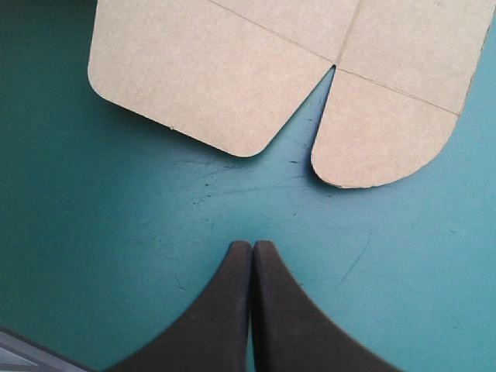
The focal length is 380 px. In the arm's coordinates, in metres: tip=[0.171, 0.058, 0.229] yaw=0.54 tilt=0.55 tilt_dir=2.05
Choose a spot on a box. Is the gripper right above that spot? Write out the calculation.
Box: at (232, 70)
Where the gripper would land: (240, 253)
Gap right in the picture ≈ -0.010 m
Gap up in the picture ≈ 0.132 m
Picture right, in the arm's axes = (cos(yaw), sin(yaw)) = (cos(0.54), sin(0.54)) = (0.858, 0.514)
Picture up, in the arm's axes = (-sin(yaw), cos(yaw)) = (-0.514, 0.858)
Move = gap right * picture right + gap up * picture up = -0.010 * (0.858, 0.514) + 0.132 * (-0.514, 0.858) = (-0.076, 0.108) m
Target = tip + move = (0.171, 0.058) + (-0.076, 0.108) = (0.095, 0.166) m
Distance to move = sqrt((-0.076)^2 + 0.108^2) = 0.132 m
Lined up (within 0.02 m)? 0.132 >= 0.02, so no
